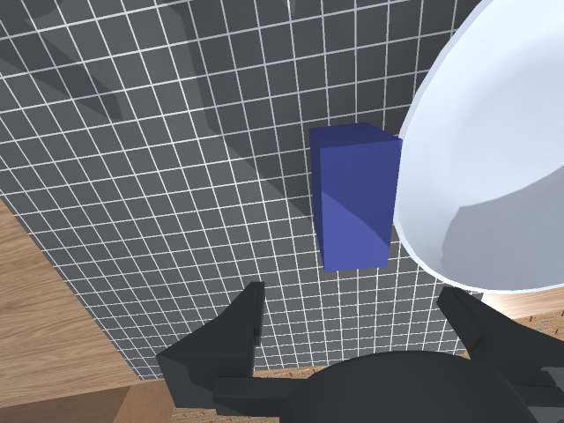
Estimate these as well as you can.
<question>what is the distance from camera to the bowl at (489, 153) minus the distance to the block at (353, 194)</question>
<answer>3.6 cm</answer>
<question>what is the distance from camera to the surface at (508, 210) minus the distance to the surface at (300, 110)</question>
<answer>2.4 cm</answer>
<question>what is the distance from camera to the surface at (437, 286) minus the distance to the surface at (533, 92)</question>
<answer>7.1 cm</answer>
